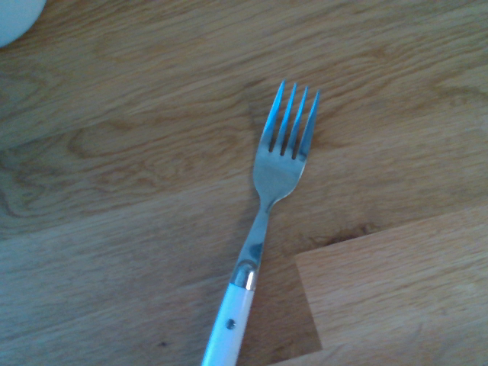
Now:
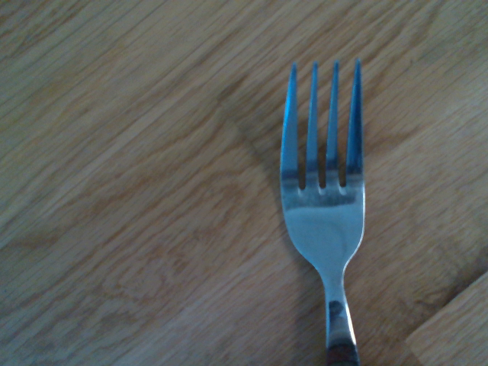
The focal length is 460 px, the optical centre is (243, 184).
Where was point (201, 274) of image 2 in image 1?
[198, 177]
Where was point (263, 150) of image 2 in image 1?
[258, 123]
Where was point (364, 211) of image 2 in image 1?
[299, 177]
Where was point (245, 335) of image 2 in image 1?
[208, 217]
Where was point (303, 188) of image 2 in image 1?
[270, 152]
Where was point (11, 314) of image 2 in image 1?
[93, 158]
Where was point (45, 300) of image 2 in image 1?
[113, 157]
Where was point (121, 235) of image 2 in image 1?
[164, 139]
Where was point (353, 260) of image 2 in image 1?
[283, 201]
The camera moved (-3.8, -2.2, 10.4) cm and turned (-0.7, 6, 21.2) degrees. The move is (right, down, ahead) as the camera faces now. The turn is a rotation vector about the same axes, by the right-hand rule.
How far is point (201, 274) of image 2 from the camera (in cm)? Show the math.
Same point in image 1: (198, 177)
Lens distortion: small
Without the rotation = (198, 177) rotated by (0.7, -6, -21.2) degrees = (149, 197)
Disparity in y = 197 - 274 = -77 px
Pixels from centre = 197 - 184 = 13 px
Depth = (focal length * move down - pixels from centre * move ahead) / disparity = (460 * (-2.2) - 13 * 10.4) / (-77) = (-1012 - 135.2) / (-77) = -1147.2 / (-77) = 14.9 cm
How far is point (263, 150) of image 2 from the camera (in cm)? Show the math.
Same point in image 1: (258, 123)
Lens distortion: small
Without the rotation = (258, 123) rotated by (0.7, -6, -21.2) degrees = (187, 125)
Disparity in x = 187 - 263 = -76 px
Pixels from centre = 187 - 243 = -56 px
Depth = (focal length * move right - pixels from centre * move ahead) / disparity = (460 * (-3.8) - (-56) * 10.4) / (-76) = (-1748 - (-582.4)) / (-76) = -1165.6 / (-76) = 15.3 cm
